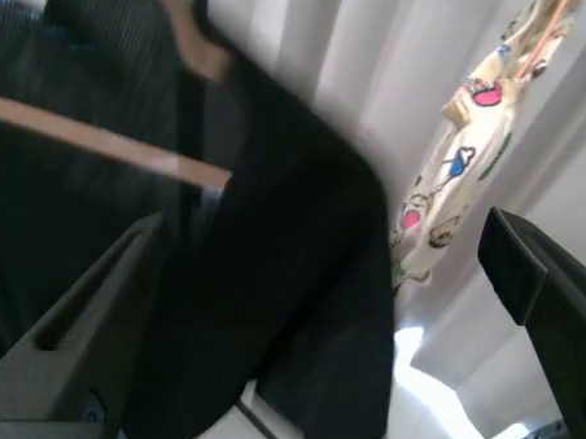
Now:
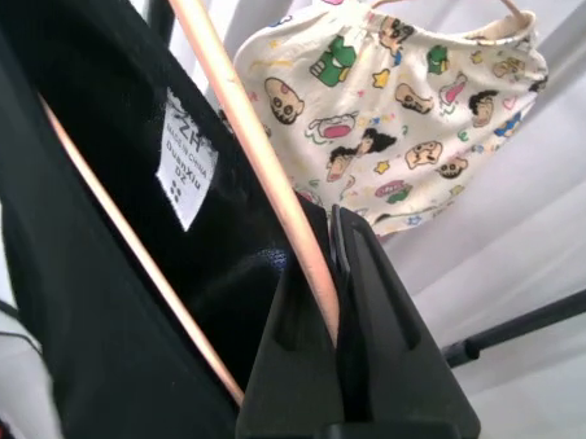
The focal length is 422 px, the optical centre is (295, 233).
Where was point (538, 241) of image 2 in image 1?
out of view
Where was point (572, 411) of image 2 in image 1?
out of view
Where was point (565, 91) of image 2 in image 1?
out of view
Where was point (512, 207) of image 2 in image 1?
out of view
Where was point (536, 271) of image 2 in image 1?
out of view
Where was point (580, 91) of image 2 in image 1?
out of view
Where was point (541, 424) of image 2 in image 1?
out of view
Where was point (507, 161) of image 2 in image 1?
out of view
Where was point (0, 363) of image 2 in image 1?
out of view
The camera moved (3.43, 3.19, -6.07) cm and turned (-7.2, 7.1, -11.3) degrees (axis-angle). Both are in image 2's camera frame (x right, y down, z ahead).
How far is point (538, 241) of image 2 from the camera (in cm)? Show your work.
In image 1: out of view, so can't triangulate
Estimated depth ≈ 89.4 cm
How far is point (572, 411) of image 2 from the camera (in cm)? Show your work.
In image 1: out of view, so can't triangulate
Estimated depth ≈ 100.4 cm
